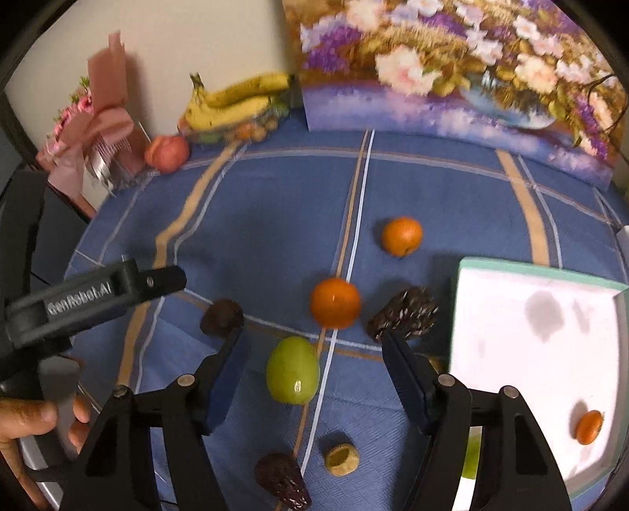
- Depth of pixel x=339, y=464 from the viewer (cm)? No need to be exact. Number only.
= 12
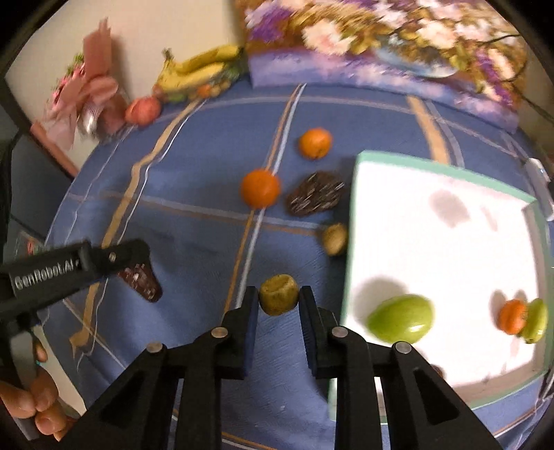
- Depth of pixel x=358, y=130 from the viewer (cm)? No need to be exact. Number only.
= 23
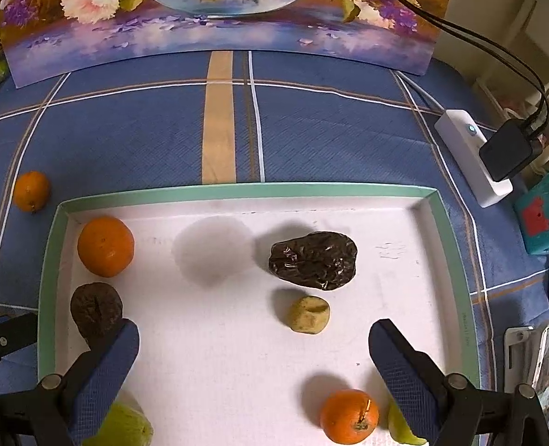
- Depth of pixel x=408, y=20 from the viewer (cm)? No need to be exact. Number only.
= 27
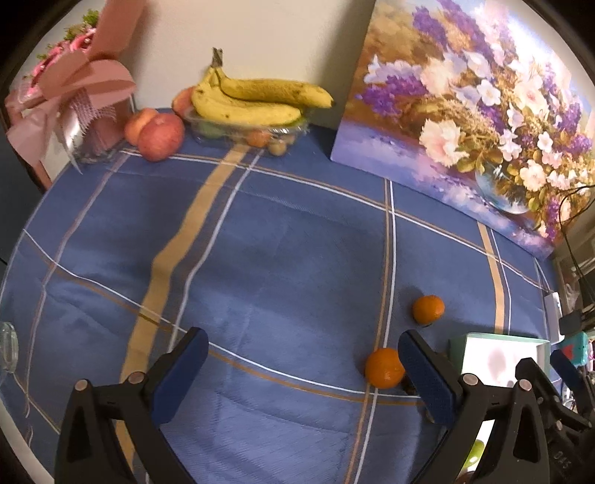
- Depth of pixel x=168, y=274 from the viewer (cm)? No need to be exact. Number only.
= 20
